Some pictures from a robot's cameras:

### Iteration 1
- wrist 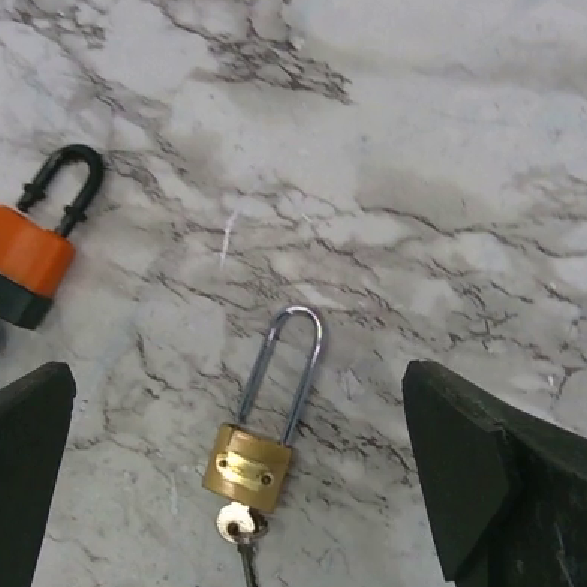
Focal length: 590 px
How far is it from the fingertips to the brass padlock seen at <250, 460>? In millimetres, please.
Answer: About 85 mm from the brass padlock seen at <250, 460>.

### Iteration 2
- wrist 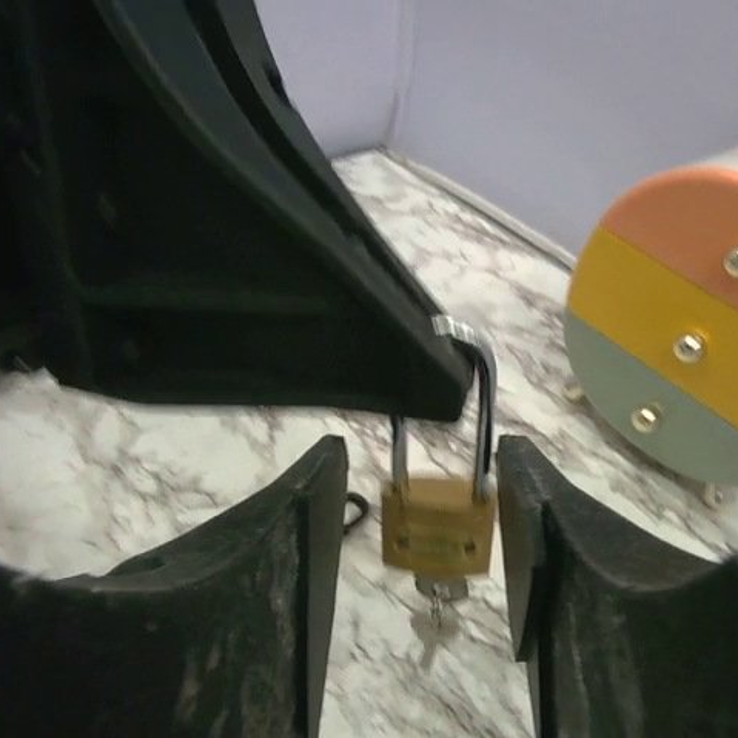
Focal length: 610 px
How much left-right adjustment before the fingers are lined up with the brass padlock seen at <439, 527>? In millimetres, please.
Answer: 4 mm to the right to line up with the brass padlock seen at <439, 527>.

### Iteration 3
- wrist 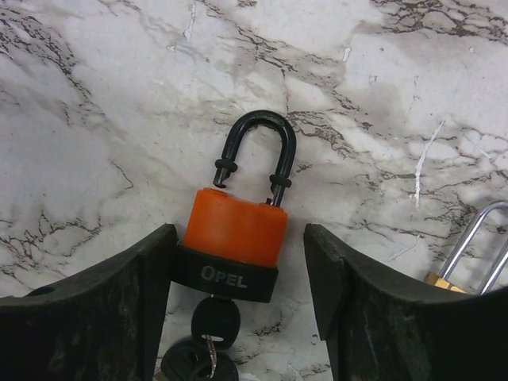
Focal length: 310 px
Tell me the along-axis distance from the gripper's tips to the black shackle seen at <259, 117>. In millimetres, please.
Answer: About 38 mm, forward only.

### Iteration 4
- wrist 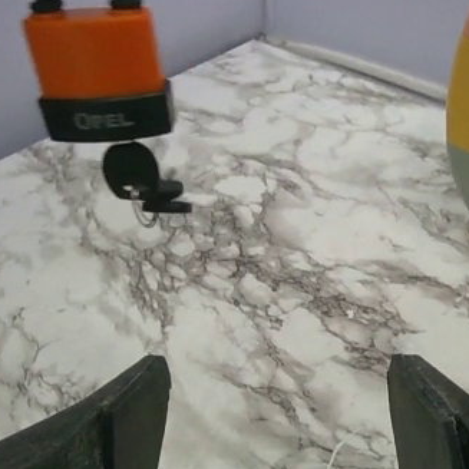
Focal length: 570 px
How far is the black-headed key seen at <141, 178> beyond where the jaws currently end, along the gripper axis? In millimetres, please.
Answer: 98 mm from the fingertips.
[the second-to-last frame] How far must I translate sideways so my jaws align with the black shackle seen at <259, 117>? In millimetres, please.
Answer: Approximately 9 mm to the right.
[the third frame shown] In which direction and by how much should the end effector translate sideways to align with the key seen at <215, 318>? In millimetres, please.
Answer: 12 mm to the left.
